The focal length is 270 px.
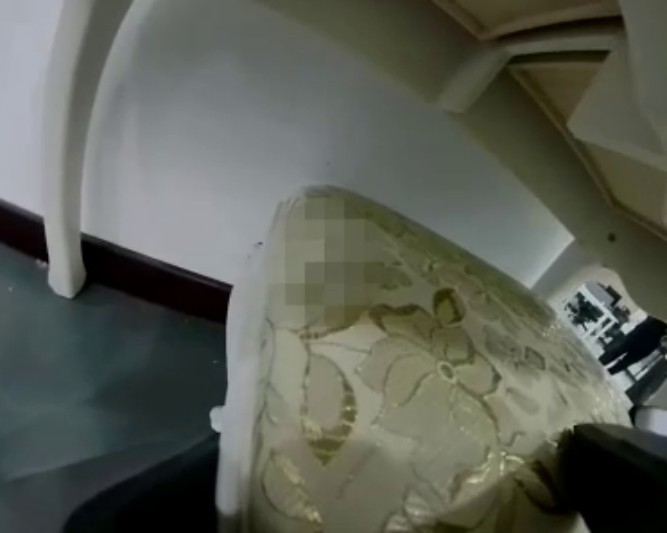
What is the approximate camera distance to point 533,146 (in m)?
0.334

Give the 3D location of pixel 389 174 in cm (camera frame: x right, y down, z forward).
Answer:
(8.6, -15.0, 42.9)

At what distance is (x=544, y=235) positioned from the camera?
0.485 meters

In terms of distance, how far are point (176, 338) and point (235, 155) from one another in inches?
14.87

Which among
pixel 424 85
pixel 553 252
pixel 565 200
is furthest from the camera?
pixel 553 252

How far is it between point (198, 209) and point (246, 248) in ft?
0.367

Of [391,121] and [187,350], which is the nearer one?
[391,121]

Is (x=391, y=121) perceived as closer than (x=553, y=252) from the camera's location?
Yes

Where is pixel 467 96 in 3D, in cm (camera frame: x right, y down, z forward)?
(13.7, -19.9, 26.1)

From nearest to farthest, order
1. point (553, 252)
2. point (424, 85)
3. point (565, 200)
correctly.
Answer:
point (424, 85) < point (565, 200) < point (553, 252)

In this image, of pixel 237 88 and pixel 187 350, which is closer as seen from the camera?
pixel 237 88

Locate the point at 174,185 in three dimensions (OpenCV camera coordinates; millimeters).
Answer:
(-269, -138, 450)

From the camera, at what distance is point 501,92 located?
0.298 meters

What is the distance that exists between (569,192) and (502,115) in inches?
7.54

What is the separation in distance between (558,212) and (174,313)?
0.811m

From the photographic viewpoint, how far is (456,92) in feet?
0.865

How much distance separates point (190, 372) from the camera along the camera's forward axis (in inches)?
19.71

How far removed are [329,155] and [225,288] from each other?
1.175ft

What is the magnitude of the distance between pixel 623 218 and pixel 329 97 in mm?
523

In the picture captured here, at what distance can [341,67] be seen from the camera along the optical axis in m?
0.340

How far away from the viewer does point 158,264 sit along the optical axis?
0.550 m

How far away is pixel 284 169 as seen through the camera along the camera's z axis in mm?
433

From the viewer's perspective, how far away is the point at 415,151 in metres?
0.406
